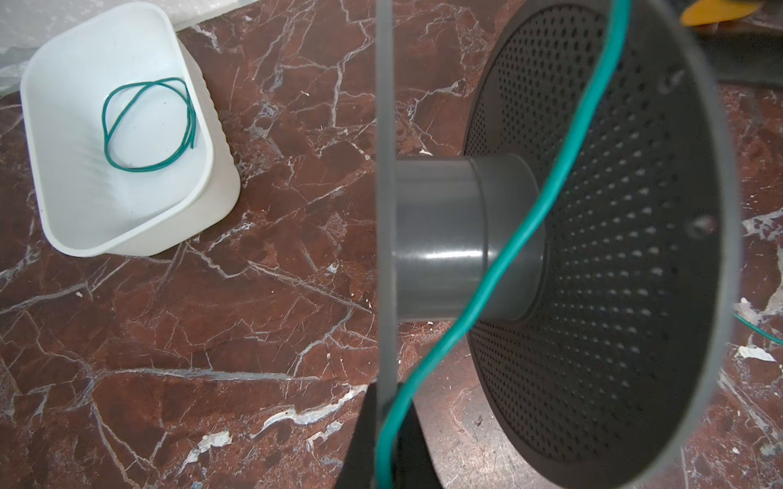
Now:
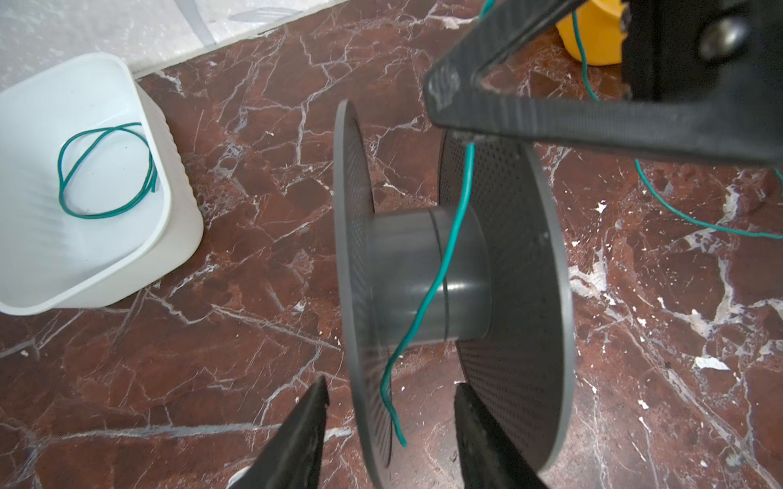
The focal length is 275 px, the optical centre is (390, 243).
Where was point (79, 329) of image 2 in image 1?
[126, 276]
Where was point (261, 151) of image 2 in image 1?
[296, 112]
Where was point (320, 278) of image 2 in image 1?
[353, 242]
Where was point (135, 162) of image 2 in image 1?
[174, 118]
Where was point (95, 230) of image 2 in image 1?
[138, 183]
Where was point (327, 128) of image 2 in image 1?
[364, 89]
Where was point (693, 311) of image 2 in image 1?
[742, 299]
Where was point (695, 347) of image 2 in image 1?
[740, 336]
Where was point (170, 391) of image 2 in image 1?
[210, 339]
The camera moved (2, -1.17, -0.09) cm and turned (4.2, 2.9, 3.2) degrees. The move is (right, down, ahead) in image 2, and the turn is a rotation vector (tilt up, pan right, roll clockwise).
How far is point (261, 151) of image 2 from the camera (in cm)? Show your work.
Same point in image 1: (296, 112)
Lens distortion: small, but non-square pixels can throw off triangulation
Depth: about 33.0 cm
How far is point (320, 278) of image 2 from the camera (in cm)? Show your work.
Same point in image 1: (353, 242)
Lens distortion: small
Corrected for the turn = (353, 242) rotated by (-4.2, -2.9, -3.2) degrees = (339, 265)
Disparity in x = 339 - 320 = 19 px
Pixels from centre = 339 - 390 = -51 px
Depth = (focal length * move right - pixels from centre * move ahead) / disparity = (275 * 2 - (-51) * (-0.09)) / 19 = (550 - 4.59) / 19 = 545.41 / 19 = 28.7 cm
